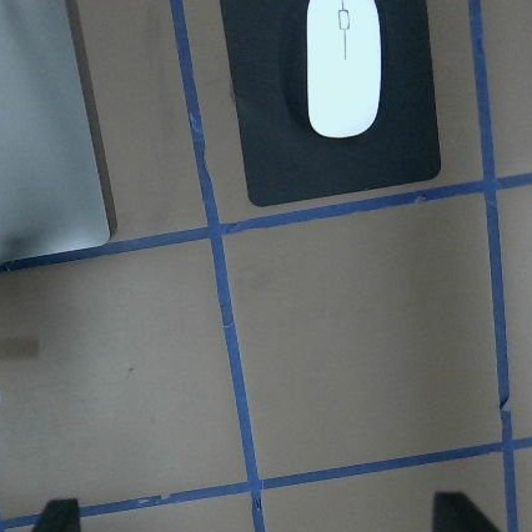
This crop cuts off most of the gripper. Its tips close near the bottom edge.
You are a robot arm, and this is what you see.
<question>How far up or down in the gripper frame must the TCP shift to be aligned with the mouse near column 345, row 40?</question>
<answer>0.228 m up.</answer>
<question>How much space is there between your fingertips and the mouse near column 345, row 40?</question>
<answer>About 0.396 m.</answer>
